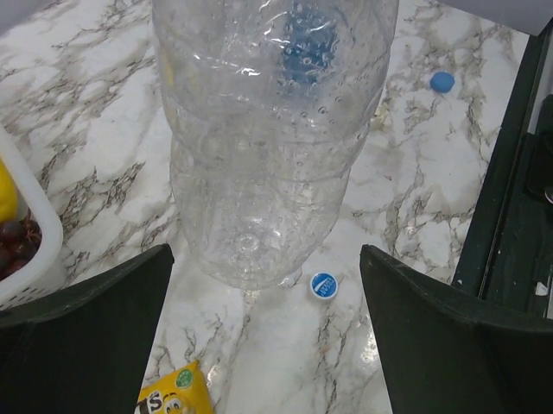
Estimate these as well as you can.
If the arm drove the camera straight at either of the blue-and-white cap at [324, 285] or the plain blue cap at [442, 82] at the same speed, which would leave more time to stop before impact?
the plain blue cap
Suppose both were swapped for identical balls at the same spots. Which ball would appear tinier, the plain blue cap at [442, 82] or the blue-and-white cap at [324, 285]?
the plain blue cap
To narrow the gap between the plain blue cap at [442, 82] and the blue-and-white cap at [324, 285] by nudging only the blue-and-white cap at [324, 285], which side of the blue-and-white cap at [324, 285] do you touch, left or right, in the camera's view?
left
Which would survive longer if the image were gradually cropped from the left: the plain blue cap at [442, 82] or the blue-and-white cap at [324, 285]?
the plain blue cap
